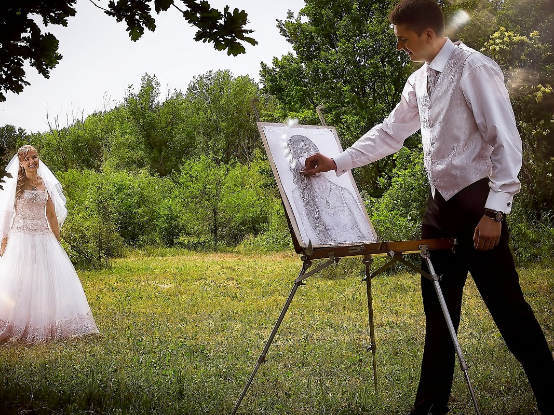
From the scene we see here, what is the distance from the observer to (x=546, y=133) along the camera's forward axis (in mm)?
10362

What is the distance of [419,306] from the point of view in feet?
21.5

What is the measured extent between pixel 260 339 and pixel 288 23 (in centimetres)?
1620

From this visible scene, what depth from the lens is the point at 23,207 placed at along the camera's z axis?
534 cm

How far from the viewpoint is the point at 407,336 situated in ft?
16.4

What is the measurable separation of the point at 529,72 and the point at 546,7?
150cm

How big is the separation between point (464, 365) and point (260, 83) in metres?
20.0

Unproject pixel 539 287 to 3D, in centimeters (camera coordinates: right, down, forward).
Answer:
(354, 108, 691)

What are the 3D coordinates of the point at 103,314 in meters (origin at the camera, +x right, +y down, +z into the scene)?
(-2.27, 1.40, 6.57)

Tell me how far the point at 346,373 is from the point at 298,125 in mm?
2034

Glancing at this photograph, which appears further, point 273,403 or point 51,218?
point 51,218

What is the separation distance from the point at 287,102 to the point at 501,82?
677 inches

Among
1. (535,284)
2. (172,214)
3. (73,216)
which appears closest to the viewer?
(535,284)

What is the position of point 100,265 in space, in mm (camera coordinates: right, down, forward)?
(-4041, 1340, 11562)

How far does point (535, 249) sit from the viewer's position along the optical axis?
348 inches

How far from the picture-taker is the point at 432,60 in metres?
2.52

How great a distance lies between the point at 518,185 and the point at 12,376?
3324 millimetres

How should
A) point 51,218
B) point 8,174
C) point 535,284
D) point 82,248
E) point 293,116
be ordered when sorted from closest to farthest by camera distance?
1. point 8,174
2. point 51,218
3. point 535,284
4. point 82,248
5. point 293,116

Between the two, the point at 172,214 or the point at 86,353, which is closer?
the point at 86,353

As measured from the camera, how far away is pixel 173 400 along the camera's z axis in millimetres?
3131

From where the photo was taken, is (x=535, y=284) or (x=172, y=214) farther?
(x=172, y=214)

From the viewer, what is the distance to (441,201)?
259 centimetres

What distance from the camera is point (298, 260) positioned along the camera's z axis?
41.7 ft
